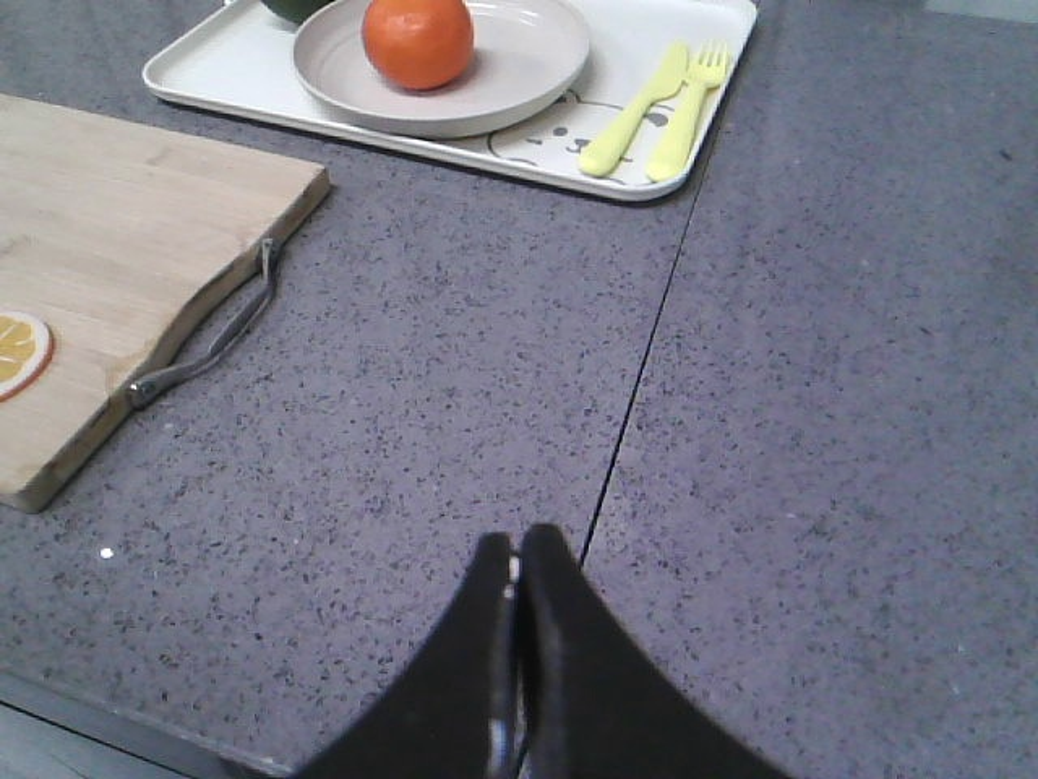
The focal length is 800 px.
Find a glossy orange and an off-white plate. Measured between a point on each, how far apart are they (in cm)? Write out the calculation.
Glossy orange: pixel (417, 39), depth ≈ 49.6 cm
Off-white plate: pixel (527, 49), depth ≈ 57.8 cm
Gap across the image ≈ 7.5 cm
Depth gap = 57.8 − 49.6 = 8.2 cm
Distance = √(gap across the image² + depth gap²) = √(7.5² + 8.2²) = 11.1 cm
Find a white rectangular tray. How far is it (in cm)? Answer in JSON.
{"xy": [229, 67], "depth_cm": 56.9}
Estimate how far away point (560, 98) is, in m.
0.533
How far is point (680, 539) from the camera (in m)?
0.314
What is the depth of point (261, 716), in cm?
27.3
